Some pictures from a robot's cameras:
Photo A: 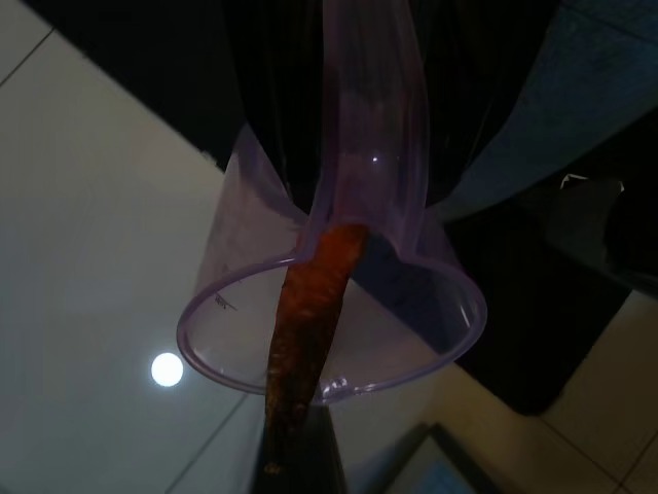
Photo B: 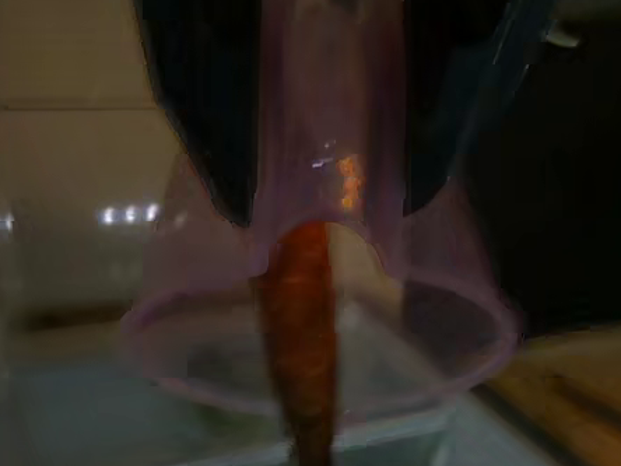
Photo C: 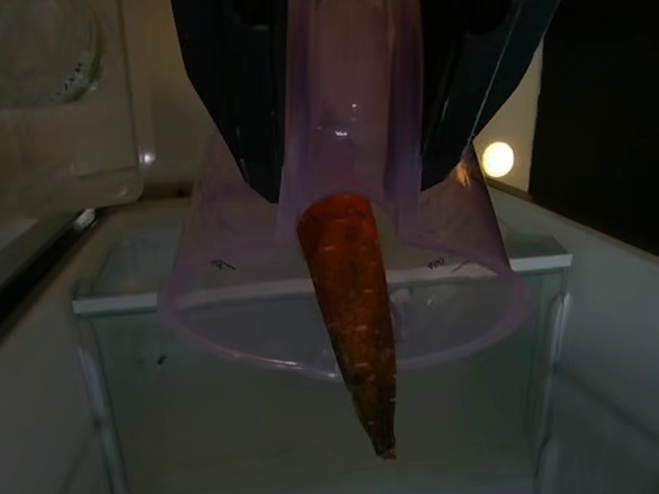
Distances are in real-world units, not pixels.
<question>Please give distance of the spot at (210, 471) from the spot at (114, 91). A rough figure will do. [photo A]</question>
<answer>about 60 cm</answer>
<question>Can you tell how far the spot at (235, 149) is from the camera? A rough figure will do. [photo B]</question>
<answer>about 8 cm</answer>
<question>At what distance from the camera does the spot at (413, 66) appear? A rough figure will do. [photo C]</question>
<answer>about 9 cm</answer>
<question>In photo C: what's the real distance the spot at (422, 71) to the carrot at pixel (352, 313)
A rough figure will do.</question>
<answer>about 5 cm</answer>
